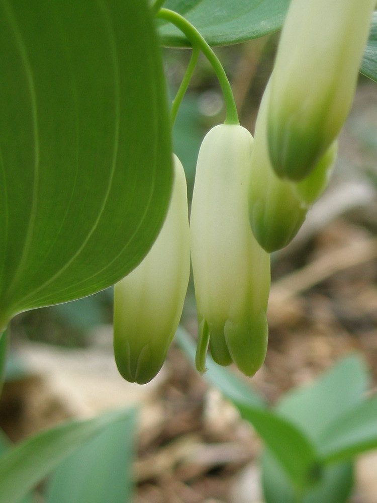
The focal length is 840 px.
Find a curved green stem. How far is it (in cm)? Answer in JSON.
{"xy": [209, 56], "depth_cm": 7.3}
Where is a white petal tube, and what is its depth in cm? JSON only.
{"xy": [228, 253], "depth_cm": 7.3}
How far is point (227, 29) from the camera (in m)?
0.080
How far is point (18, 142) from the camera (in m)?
0.062
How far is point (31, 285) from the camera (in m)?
0.073
